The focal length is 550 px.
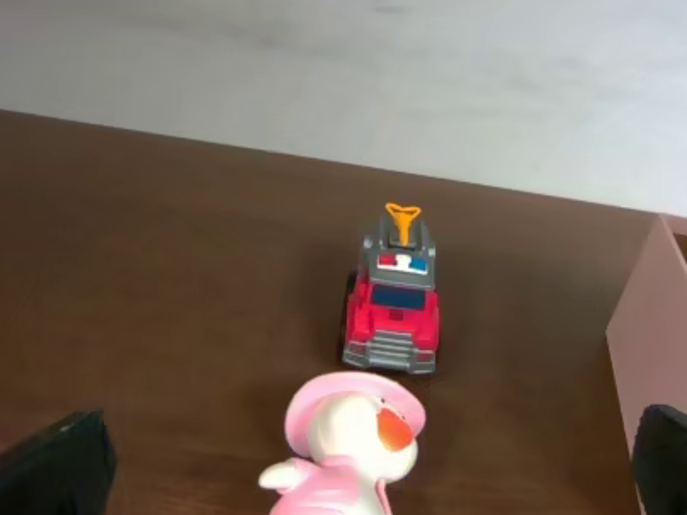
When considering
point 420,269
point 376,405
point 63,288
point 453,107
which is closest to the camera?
point 376,405

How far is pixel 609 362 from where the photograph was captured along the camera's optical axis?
14.55 inches

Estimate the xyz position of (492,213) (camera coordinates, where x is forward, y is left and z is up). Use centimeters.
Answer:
(54.9, -15.1, 4.5)

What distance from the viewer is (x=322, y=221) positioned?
49.9cm

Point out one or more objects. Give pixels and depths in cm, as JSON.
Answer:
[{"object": "container wall", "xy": [684, 361], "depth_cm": 26.1}, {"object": "truck", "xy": [393, 306], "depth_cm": 32.4}, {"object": "duck", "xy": [342, 461], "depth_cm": 23.4}]

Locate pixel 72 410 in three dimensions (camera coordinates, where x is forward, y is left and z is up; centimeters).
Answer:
(29.9, 14.1, -8.0)

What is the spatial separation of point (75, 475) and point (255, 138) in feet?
1.843

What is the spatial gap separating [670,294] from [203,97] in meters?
0.495

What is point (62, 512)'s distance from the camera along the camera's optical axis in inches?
3.36

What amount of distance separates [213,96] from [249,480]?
17.51 inches

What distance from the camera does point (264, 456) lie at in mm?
285

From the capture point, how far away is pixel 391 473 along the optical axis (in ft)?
0.795

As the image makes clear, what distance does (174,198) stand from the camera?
0.508 meters

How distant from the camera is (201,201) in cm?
50.7

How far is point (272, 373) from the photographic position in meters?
0.335

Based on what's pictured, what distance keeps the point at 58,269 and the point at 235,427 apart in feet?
0.641

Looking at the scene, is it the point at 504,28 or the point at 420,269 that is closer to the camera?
the point at 420,269
